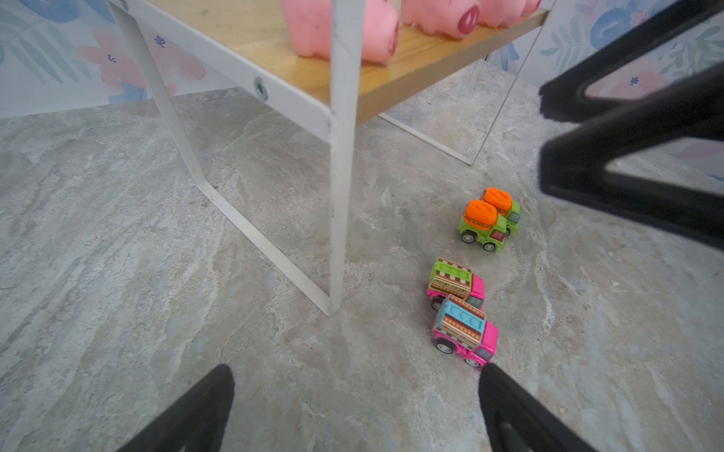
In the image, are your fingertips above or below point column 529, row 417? Above
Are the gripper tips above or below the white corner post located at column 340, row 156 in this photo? Below
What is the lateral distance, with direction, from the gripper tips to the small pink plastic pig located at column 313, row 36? Left 1.5 centimetres
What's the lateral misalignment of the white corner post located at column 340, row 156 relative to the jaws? Left 0.5 centimetres
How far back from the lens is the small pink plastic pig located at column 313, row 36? 9.8 centimetres
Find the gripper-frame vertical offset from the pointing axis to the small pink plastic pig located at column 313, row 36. Up 10.6 centimetres
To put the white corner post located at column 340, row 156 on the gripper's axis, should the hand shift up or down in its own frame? Up
